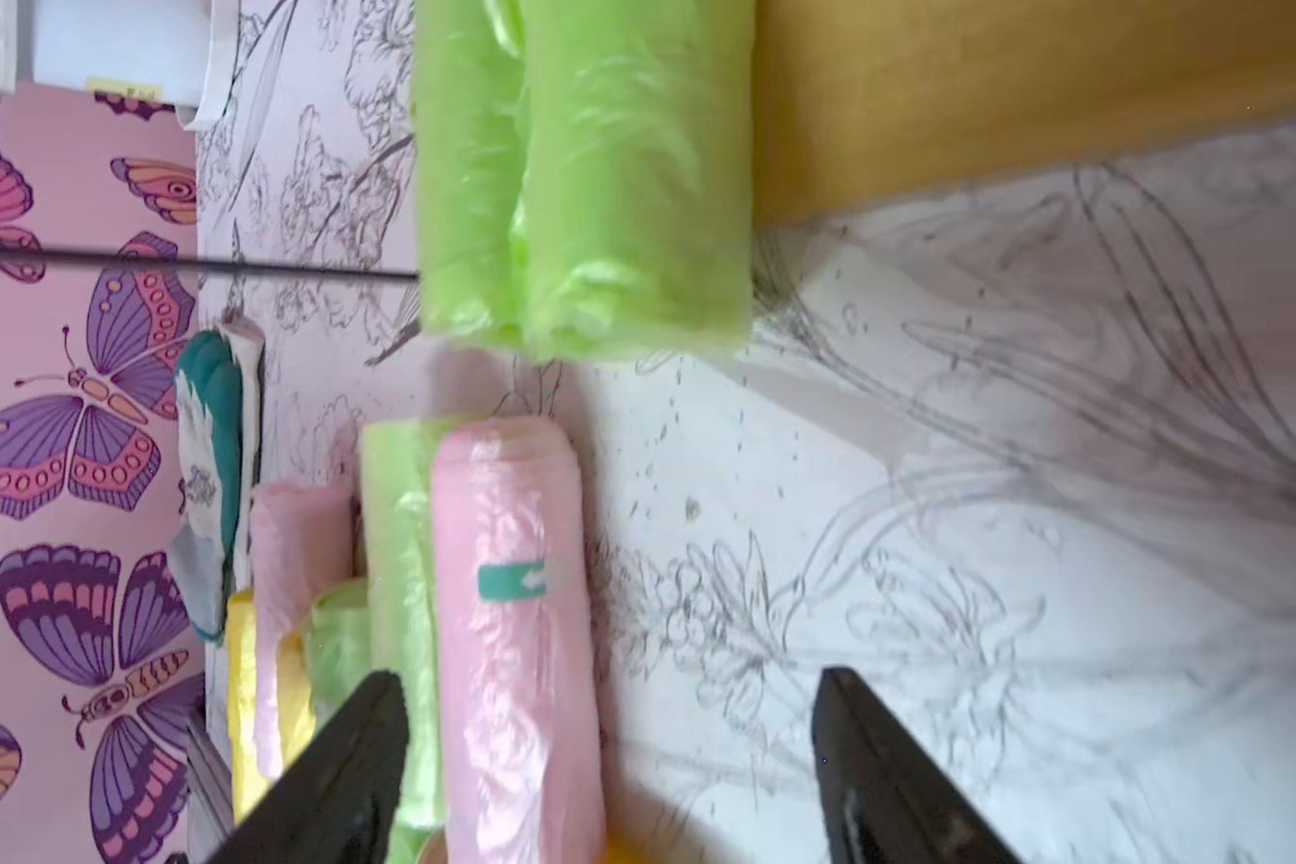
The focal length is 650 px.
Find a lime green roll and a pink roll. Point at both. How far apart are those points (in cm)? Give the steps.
Lime green roll: at (396, 442), depth ≈ 23.6 cm
Pink roll: at (517, 694), depth ≈ 18.3 cm
Gap in the image plane ≈ 7.8 cm
Depth gap = 23.6 - 18.3 = 5.3 cm
Distance = √(gap in the image plane² + depth gap²) = √(7.8² + 5.3²) = 9.4 cm
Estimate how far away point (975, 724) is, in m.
0.13
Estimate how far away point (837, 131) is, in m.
0.14
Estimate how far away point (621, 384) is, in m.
0.21
